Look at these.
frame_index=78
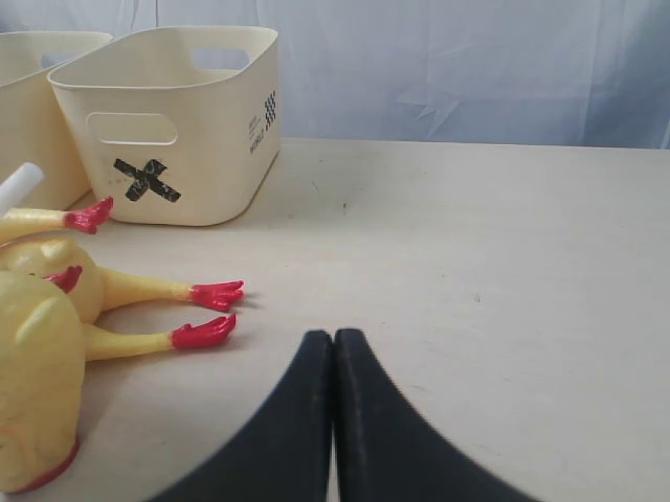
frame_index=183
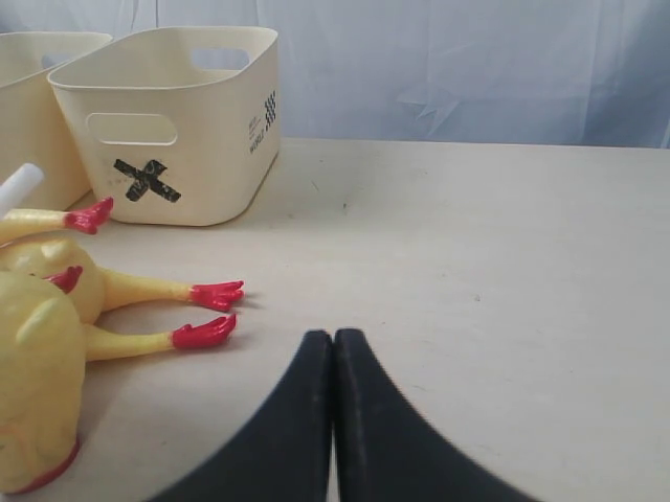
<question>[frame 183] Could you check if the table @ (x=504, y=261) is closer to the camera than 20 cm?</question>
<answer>no</answer>
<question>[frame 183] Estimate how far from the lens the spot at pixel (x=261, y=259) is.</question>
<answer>~46 cm</answer>
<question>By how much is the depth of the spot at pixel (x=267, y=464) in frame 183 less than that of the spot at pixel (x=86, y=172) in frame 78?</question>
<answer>45 cm</answer>
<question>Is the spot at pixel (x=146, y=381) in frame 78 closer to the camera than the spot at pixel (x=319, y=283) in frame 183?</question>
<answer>yes</answer>
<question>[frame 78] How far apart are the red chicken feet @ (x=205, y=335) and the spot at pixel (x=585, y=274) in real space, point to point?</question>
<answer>~31 cm</answer>
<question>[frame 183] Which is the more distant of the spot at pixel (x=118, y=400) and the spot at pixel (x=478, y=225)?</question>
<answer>the spot at pixel (x=478, y=225)</answer>
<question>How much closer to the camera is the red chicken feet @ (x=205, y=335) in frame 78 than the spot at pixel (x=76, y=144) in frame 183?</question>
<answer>12 cm</answer>
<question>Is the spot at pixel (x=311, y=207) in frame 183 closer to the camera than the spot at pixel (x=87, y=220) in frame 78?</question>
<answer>no</answer>
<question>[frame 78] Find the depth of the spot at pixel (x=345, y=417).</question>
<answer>~8 cm</answer>
